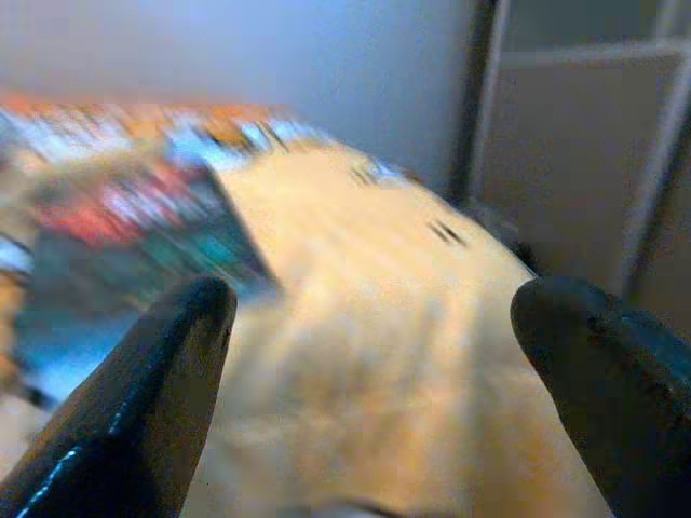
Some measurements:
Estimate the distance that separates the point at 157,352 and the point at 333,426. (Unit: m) 0.223
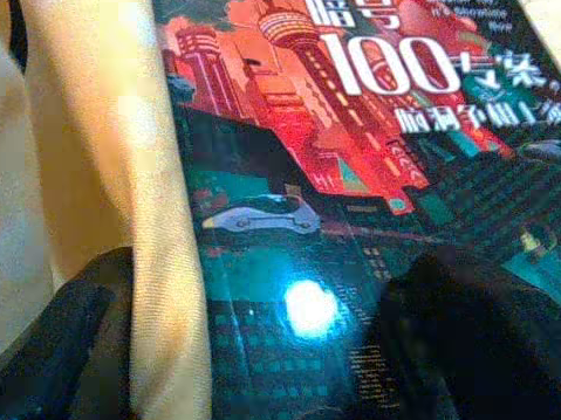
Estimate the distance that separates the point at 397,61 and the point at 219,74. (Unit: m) 0.056
